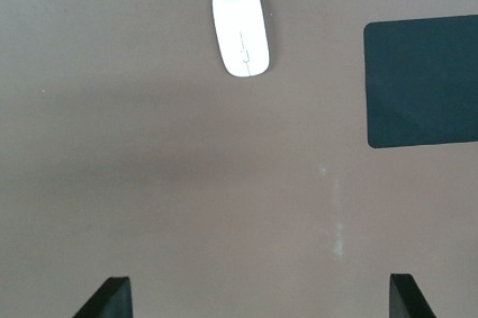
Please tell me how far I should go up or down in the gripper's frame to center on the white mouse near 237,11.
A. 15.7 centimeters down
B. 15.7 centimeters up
B.
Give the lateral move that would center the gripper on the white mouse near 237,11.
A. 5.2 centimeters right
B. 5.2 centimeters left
B.
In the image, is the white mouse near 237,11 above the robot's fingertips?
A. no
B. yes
B.
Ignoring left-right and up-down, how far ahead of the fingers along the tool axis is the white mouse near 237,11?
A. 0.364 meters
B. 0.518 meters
A.
